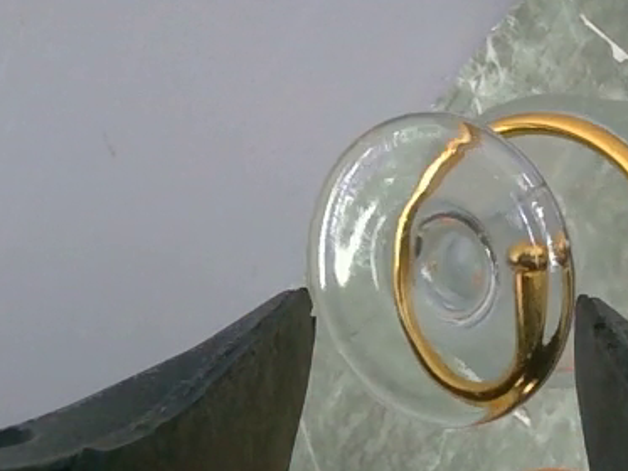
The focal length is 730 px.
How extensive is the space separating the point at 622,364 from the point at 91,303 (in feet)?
1.596

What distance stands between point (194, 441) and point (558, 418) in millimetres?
430

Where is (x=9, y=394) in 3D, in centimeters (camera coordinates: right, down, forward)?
(-21.2, 11.4, 57.6)

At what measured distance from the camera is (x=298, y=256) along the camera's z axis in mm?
620

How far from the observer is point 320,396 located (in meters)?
0.612

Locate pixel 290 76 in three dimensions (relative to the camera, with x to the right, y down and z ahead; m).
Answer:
(-0.013, -0.100, 0.470)

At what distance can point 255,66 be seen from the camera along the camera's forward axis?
450 mm

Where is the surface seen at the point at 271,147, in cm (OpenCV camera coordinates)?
(-2.6, -6.0, 50.9)

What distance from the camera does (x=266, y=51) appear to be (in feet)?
1.464

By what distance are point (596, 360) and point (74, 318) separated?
0.483 metres

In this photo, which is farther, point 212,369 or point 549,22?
point 549,22

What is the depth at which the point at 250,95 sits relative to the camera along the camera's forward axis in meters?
0.466

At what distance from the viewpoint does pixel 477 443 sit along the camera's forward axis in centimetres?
51.2

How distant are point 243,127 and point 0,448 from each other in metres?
0.415

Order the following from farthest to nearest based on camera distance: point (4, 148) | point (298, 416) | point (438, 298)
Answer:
point (4, 148)
point (438, 298)
point (298, 416)

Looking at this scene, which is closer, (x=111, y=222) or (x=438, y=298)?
(x=438, y=298)

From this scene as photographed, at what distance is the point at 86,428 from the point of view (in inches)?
3.40

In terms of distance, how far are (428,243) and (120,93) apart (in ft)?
0.981

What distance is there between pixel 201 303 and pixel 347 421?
5.87 inches

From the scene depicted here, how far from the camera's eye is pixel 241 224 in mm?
555

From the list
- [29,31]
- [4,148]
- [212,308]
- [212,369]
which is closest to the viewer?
[212,369]

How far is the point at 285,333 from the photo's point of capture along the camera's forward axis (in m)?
0.130
